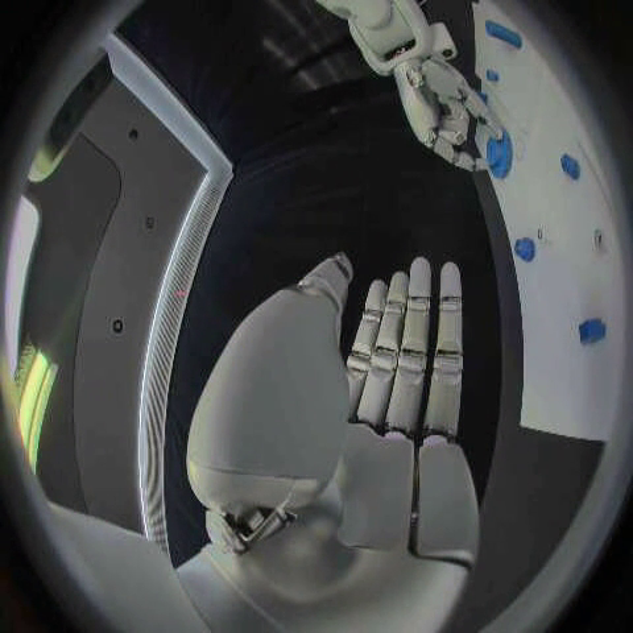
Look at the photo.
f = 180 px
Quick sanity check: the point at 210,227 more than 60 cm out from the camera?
yes
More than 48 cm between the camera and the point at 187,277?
yes
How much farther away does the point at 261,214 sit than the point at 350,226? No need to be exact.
27 cm
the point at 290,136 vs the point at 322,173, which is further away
the point at 290,136
